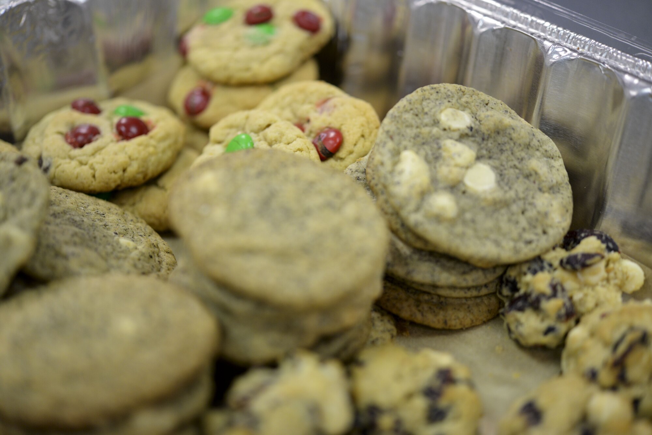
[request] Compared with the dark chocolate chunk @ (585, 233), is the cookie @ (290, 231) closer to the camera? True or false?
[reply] true
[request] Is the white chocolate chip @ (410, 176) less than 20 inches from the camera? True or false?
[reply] true
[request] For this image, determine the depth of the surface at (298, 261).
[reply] It's about 9.9 inches away.
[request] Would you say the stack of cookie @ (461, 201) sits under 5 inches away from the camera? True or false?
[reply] false
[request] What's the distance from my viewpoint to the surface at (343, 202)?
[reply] The depth is 10.6 inches.
